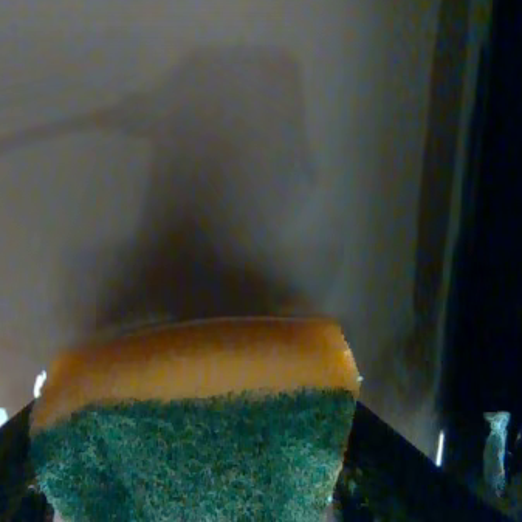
Q1. sideways + vertical offset from gripper axis to the sponge
A1. Right by 0.0cm, up by 1.7cm

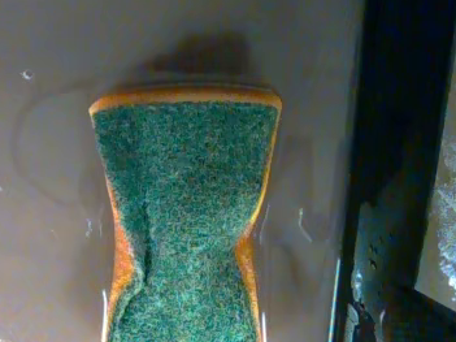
Q2. sideways + vertical offset from gripper axis to the sponge
A2. Right by 0.2cm, up by 3.0cm

